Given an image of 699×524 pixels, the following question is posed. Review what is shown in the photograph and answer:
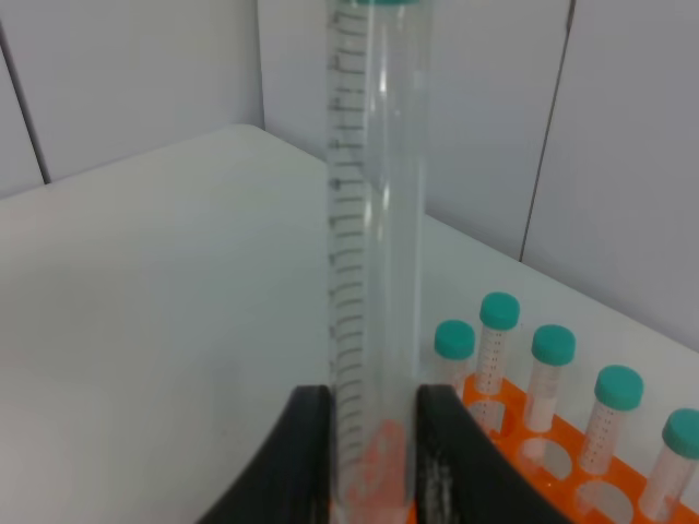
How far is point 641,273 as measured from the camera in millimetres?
507

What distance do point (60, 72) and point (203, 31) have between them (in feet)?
0.512

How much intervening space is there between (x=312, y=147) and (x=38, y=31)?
29.2cm

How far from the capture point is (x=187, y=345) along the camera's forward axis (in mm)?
487

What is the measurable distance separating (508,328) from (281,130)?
19.68 inches

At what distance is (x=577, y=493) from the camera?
0.348 meters

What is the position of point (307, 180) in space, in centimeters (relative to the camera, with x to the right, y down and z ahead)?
(-4.5, -8.6, 69.0)

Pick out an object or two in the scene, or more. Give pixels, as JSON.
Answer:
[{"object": "test tube", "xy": [377, 251]}]

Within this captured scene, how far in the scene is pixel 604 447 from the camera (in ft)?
1.080

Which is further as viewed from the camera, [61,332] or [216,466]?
[61,332]

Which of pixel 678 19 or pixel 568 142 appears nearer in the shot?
pixel 678 19

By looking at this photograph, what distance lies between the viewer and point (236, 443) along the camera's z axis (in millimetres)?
418

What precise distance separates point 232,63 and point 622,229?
45.9 centimetres

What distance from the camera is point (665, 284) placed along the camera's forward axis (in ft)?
1.625

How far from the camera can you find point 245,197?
66.0 centimetres

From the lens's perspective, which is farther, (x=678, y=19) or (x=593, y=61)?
(x=593, y=61)

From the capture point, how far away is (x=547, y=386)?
1.116ft

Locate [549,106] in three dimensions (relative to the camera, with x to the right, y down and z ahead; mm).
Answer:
(151, -119, 509)
